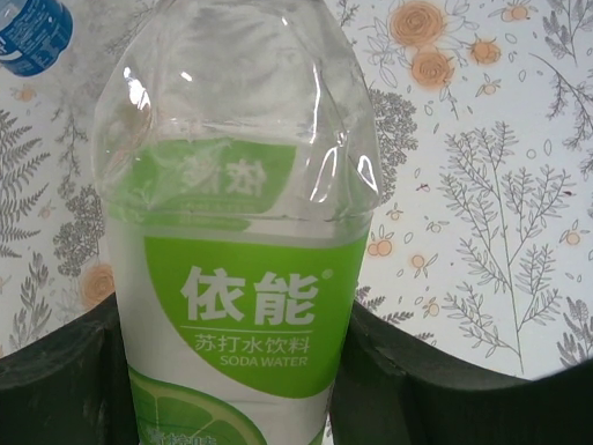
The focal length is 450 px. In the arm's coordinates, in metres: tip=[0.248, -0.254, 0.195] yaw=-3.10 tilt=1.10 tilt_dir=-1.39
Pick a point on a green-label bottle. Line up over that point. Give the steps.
Green-label bottle: at (235, 184)
Spot straight below the gripper: (234, 288)
Error right in the image ≈ 0.021 m
Error up in the image ≈ 0.013 m
Image right, in the arm's axes = (cos(yaw), sin(yaw)) = (cos(-3.10), sin(-3.10)) = (-0.999, -0.042)
Image up, in the arm's axes = (-sin(yaw), cos(yaw)) = (0.042, -0.999)
Move = error right × image right + error up × image up = 0.021 × (-0.999, -0.042) + 0.013 × (0.042, -0.999) = (-0.020, -0.014) m
Target = tip + move = (0.248, -0.254) + (-0.020, -0.014) = (0.228, -0.268) m
Distance to move = √((-0.020)² + (-0.014)²) = 0.024 m
Lined up before moving (within 0.02 m)? 0.024 ≥ 0.02, so no
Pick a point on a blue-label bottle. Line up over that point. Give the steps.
Blue-label bottle: at (15, 15)
Spot straight below the gripper: (234, 288)
Error right in the image ≈ -0.172 m
Error up in the image ≈ 0.192 m
Image right, in the arm's axes = (cos(yaw), sin(yaw)) = (cos(-3.10), sin(-3.10)) = (-0.999, -0.042)
Image up, in the arm's axes = (-sin(yaw), cos(yaw)) = (0.042, -0.999)
Move = error right × image right + error up × image up = -0.172 × (-0.999, -0.042) + 0.192 × (0.042, -0.999) = (0.180, -0.185) m
Target = tip + move = (0.248, -0.254) + (0.180, -0.185) = (0.428, -0.439) m
Distance to move = √(0.180² + (-0.185)²) = 0.258 m
Lined up before moving (within 0.02 m)? 0.258 ≥ 0.02, so no
